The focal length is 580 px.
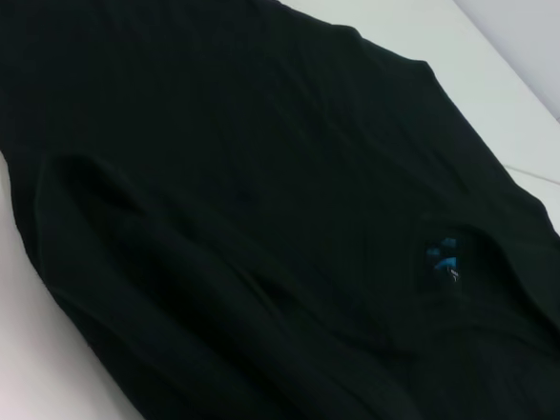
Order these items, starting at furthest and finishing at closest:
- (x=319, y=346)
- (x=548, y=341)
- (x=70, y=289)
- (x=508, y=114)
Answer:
(x=508, y=114) > (x=548, y=341) > (x=319, y=346) > (x=70, y=289)

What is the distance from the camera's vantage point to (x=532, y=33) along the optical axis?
99.9 centimetres

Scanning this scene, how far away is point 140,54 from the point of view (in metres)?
0.346

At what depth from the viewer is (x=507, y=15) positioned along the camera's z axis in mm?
1036

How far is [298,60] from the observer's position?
1.567ft

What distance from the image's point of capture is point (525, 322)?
0.407m

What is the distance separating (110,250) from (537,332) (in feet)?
1.009

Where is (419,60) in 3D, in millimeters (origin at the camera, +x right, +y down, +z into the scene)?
(157, -169, 665)

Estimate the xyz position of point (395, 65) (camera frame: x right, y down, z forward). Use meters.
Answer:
(0.119, -0.150, 0.608)

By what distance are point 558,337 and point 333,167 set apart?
0.201m

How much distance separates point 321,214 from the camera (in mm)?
345

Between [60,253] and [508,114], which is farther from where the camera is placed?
[508,114]

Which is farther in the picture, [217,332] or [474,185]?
[474,185]

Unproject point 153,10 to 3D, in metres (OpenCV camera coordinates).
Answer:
(-0.085, -0.135, 0.392)

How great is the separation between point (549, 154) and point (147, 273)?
0.680 metres

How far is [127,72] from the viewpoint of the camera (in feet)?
1.069

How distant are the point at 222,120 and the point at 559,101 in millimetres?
783

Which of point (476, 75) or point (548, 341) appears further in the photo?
point (476, 75)

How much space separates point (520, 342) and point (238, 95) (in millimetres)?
245

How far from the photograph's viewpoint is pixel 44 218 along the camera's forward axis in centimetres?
22.1

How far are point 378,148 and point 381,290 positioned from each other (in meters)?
0.158

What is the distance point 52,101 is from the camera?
0.273 meters

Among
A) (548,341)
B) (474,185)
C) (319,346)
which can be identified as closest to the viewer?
(319,346)
